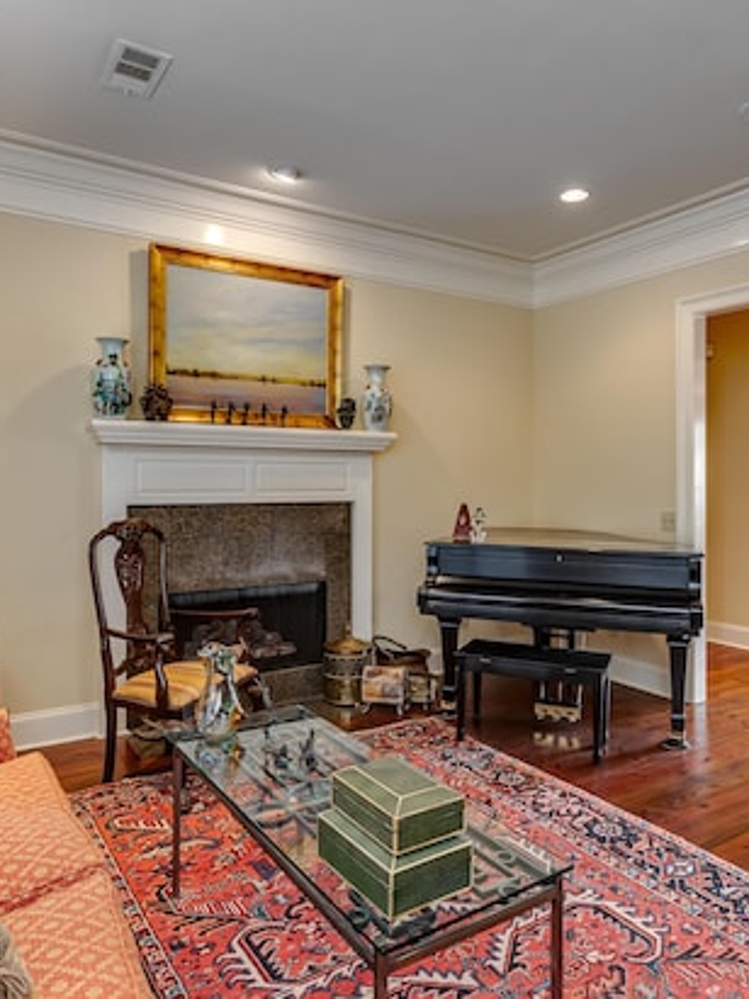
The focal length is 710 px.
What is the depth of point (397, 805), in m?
1.56
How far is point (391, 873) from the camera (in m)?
1.50
